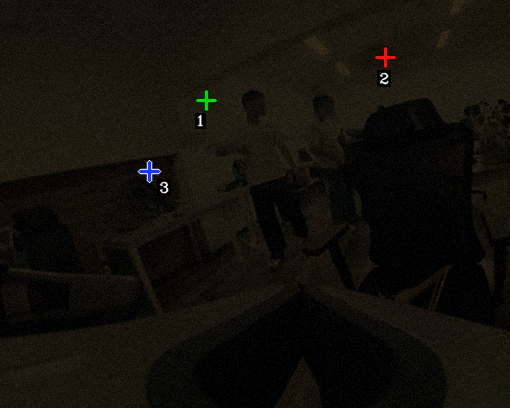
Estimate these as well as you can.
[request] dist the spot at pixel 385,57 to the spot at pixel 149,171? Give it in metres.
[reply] ~5.61 meters
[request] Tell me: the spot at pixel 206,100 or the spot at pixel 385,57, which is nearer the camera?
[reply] the spot at pixel 206,100
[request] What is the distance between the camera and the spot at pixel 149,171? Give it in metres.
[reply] ~2.88 meters
